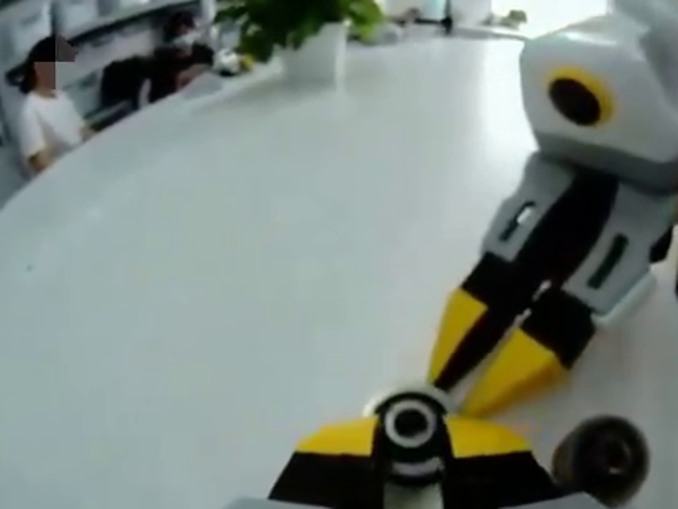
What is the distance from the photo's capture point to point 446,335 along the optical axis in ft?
0.47

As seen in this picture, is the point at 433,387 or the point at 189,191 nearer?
the point at 433,387

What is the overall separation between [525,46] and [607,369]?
0.16 metres

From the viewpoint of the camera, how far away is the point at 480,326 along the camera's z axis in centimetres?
13.3

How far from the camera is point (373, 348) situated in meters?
0.17

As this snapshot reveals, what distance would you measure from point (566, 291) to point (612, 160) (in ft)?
0.19

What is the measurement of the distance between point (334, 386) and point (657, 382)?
174 mm

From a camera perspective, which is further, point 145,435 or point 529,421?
point 145,435

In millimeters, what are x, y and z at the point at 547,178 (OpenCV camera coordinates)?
(97, -37, 140)

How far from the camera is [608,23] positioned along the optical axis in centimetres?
7.6

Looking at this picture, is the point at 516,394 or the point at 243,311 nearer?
the point at 516,394

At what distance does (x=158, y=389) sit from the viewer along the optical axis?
16.7 cm

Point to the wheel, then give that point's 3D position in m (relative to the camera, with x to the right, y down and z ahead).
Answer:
(412, 423), at (0.026, 0.066, 0.121)

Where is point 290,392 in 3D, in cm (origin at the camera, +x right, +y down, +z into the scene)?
(-2.6, 6.7, 15.9)

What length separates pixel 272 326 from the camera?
0.19 meters

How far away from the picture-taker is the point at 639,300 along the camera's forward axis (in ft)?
0.29

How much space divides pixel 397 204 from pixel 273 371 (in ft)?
0.53

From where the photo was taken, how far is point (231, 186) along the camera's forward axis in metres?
0.34
